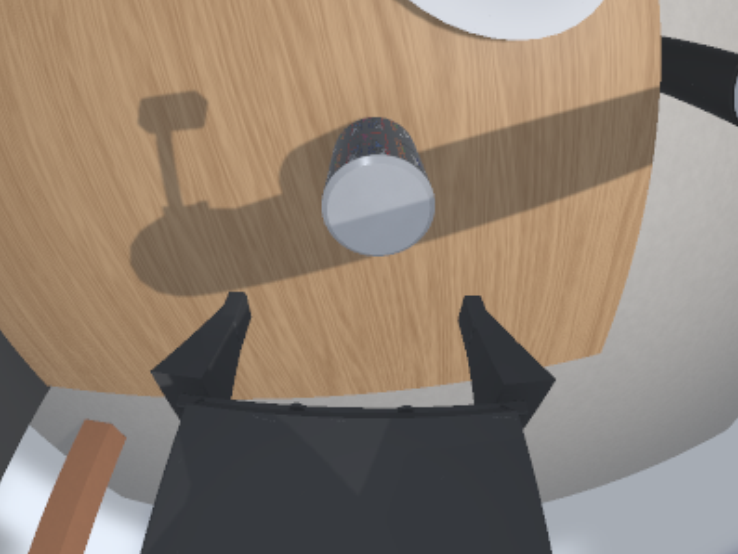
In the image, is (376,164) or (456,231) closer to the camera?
(376,164)

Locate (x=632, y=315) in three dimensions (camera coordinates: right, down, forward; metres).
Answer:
(1.379, 0.222, 1.592)

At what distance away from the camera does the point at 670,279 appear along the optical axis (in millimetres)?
1456

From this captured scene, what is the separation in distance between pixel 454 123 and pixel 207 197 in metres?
0.249

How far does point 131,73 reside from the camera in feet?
0.842

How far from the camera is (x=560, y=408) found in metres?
2.089

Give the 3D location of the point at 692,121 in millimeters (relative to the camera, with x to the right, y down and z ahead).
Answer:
(1294, -573, 974)

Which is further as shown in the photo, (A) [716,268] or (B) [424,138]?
(A) [716,268]

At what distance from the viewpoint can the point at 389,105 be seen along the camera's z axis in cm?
29.1

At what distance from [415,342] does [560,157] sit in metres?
0.283

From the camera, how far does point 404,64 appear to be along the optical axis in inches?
10.57

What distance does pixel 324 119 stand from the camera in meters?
0.298

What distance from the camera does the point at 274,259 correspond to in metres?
0.389

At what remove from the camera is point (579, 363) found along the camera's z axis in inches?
70.97

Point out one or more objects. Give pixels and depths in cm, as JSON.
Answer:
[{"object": "can", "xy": [376, 190], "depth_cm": 22.3}]

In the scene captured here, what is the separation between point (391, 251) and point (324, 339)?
246 millimetres

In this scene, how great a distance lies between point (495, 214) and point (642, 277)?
160.7cm

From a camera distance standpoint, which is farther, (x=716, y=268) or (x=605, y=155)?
(x=716, y=268)
